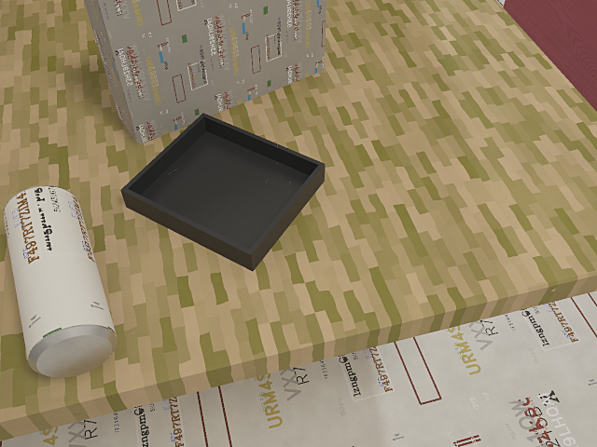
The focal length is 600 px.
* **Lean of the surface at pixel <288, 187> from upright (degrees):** 90
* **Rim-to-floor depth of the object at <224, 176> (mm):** 17
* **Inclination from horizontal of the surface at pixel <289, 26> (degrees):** 90
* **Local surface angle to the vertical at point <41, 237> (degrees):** 89
